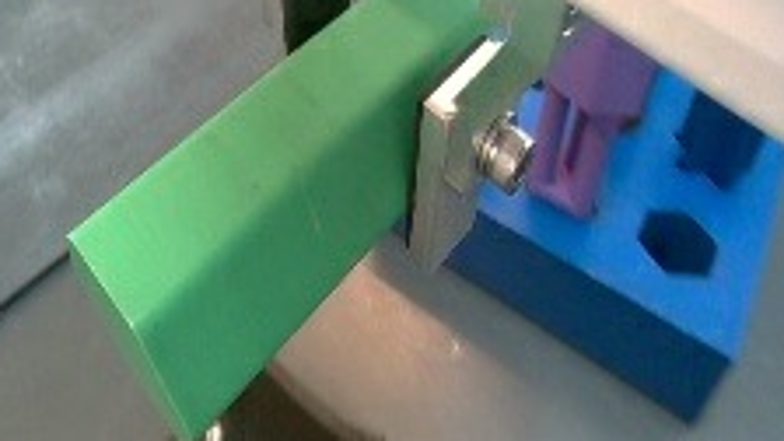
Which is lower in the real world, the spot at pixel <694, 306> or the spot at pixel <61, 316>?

the spot at pixel <61, 316>

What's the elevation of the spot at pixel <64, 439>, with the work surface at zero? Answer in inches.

0.0 inches

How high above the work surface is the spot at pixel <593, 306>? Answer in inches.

1.3 inches

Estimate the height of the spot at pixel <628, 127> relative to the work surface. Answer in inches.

2.1 inches

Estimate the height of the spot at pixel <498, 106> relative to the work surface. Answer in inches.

8.5 inches

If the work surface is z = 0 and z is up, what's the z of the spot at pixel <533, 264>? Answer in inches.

1.4 inches

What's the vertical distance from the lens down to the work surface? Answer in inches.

11.1 inches

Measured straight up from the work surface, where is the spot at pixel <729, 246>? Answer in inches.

1.9 inches

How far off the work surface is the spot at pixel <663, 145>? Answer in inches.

2.0 inches

